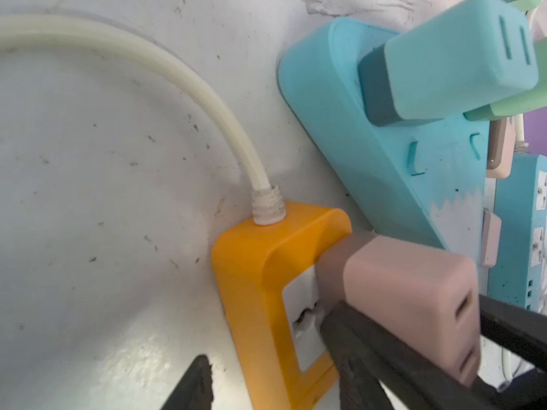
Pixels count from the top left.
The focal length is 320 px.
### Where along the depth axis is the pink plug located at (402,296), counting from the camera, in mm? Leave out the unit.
94

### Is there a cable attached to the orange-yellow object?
Yes, a pale cable comes out of its top end.

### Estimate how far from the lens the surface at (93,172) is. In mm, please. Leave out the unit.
103

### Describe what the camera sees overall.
An orange-yellow power strip with a pale cable lies on a light, speckled surface, with dark gripper fingers and a pink plug-like block close to it. A larger teal object with a pale teal block on it is beside the strip. More pink, green and blue items are crowded along the right edge.

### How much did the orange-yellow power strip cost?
I can't tell from the photo.

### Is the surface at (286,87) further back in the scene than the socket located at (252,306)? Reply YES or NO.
YES.

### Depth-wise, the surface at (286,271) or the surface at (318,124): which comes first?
surface at (286,271)

